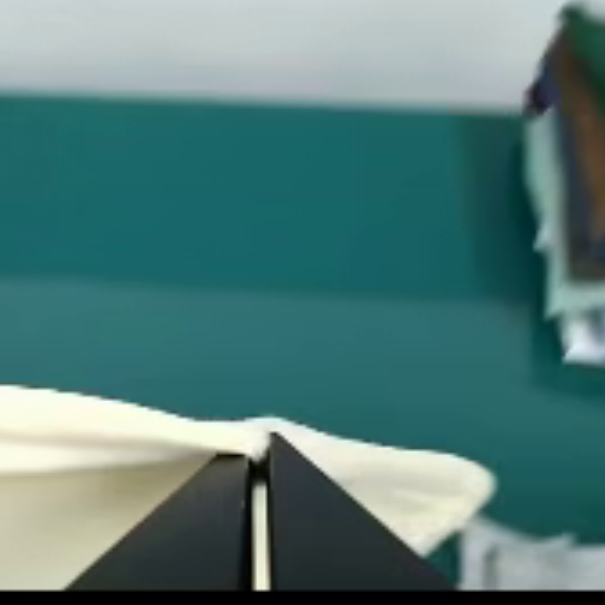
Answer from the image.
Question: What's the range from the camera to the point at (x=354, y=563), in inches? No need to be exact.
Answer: 4 inches

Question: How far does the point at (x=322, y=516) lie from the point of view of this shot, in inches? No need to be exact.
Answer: 5 inches

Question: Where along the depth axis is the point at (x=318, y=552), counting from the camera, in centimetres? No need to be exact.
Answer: 11 centimetres

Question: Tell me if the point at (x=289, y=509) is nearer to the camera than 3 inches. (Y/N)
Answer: N

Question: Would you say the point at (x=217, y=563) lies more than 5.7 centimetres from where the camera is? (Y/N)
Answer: Y

